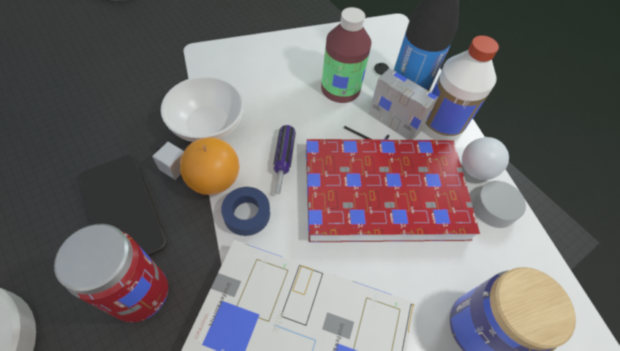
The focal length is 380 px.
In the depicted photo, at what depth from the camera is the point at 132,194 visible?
47.2 centimetres

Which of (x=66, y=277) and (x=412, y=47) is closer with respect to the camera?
(x=66, y=277)

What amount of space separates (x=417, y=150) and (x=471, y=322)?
0.752 ft

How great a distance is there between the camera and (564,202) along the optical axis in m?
1.49

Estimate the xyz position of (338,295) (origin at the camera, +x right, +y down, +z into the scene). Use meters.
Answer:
(0.031, 0.128, 0.404)

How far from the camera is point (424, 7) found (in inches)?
17.77

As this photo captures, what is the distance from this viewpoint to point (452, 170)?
49.9cm

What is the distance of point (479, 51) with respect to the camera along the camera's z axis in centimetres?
43.7

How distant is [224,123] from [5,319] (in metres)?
0.33

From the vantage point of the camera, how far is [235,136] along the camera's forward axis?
537 millimetres

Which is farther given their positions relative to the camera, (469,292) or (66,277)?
(469,292)

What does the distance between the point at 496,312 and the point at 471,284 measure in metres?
0.12

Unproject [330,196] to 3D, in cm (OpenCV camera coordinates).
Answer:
(2.5, 2.6, 46.9)

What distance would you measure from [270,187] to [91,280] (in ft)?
0.79

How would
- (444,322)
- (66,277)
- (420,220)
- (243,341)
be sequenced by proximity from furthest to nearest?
1. (420,220)
2. (444,322)
3. (243,341)
4. (66,277)

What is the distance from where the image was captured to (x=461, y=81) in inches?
18.22

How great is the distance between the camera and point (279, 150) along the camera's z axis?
50.1 centimetres

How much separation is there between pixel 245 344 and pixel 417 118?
1.135ft

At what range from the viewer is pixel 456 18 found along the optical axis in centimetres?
45.5

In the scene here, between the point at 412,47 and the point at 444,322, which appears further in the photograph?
the point at 412,47

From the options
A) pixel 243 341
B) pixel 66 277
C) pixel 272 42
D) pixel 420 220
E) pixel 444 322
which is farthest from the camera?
pixel 272 42

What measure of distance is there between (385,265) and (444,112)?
0.715 feet

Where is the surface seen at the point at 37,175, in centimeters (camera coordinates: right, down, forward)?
(-35.0, 0.0, 48.8)
